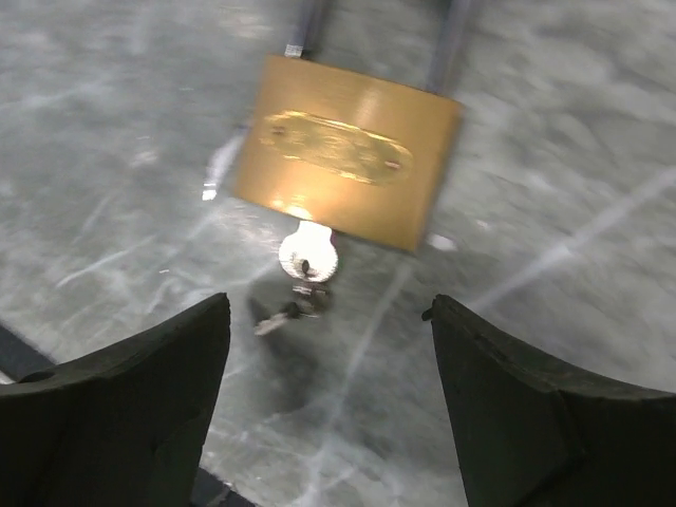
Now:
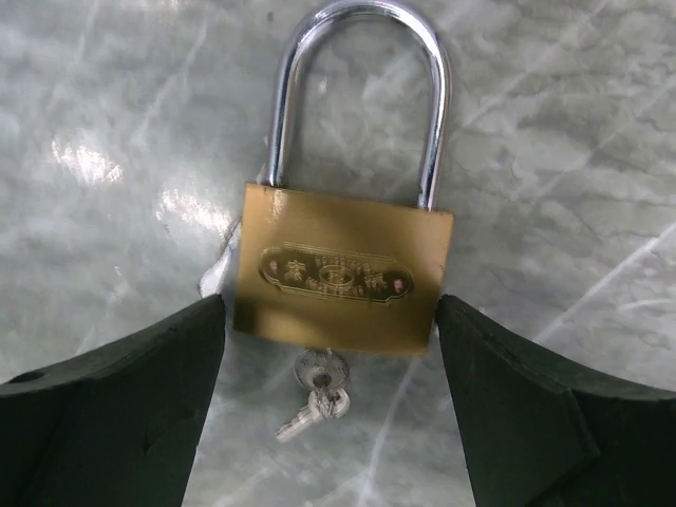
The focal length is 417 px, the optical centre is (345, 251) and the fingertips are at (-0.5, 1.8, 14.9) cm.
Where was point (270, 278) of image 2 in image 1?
[272, 144]
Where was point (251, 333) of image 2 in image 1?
[244, 198]
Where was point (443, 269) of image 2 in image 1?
[442, 161]
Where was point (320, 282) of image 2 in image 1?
[319, 153]
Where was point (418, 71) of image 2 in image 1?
out of view
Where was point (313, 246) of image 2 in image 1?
[318, 116]
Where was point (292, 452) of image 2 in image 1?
[268, 354]
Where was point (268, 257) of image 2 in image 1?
[275, 123]
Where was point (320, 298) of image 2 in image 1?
[316, 168]
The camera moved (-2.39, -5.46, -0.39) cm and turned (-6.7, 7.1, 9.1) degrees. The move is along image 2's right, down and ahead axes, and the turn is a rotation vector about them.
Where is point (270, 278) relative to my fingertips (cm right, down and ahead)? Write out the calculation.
In image 1: (272, 144)
Lens distortion: small
With the camera's turn undone = (272, 144) rotated by (6.7, -7.1, -9.1) degrees = (192, 104)
Disparity in y = 104 − 278 = -174 px
Pixels from centre = 104 − 251 = -147 px
Depth = (focal length × move down − pixels from centre × move ahead) ÷ disparity = (417 × (-5.46) − (-147) × (-0.39)) ÷ (-174) = (-2276.82 − 57.33) ÷ (-174) = -2334.15 ÷ (-174) = 13.4 cm
Right of the camera = (x − centre x) × depth ÷ focal length = (270 − 345) × 13.4 ÷ 417 = -2.4 cm
Down from the camera = (y − centre y) × depth ÷ focal length = (278 − 251) × 13.4 ÷ 417 = 0.9 cm
From the fingertips = (right, down, depth) − fingertips = (-2.4, 0.9, 13.4) − (-0.5, 1.8, 14.9) = (-1.9, -0.9, -1.5) cm
Is that point where the fingertips would close? no
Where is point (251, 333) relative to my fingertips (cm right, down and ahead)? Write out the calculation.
In image 1: (244, 198)
Lens distortion: small
With the camera's turn undone = (244, 198) rotated by (6.7, -7.1, -9.1) degrees = (173, 167)
Disparity in y = 167 − 333 = -166 px
Pixels from centre = 167 − 251 = -84 px
Depth = (focal length × move down − pixels from centre × move ahead) ÷ disparity = (417 × (-5.46) − (-84) × (-0.39)) ÷ (-166) = (-2276.82 − 32.76) ÷ (-166) = -2309.58 ÷ (-166) = 13.9 cm
Right of the camera = (x − centre x) × depth ÷ focal length = (251 − 345) × 13.9 ÷ 417 = -3.1 cm
Down from the camera = (y − centre y) × depth ÷ focal length = (333 − 251) × 13.9 ÷ 417 = 2.7 cm
From the fingertips = (right, down, depth) − fingertips = (-3.1, 2.7, 13.9) − (-0.5, 1.8, 14.9) = (-2.6, 0.9, -1.0) cm
Is that point where the fingertips would close? maybe
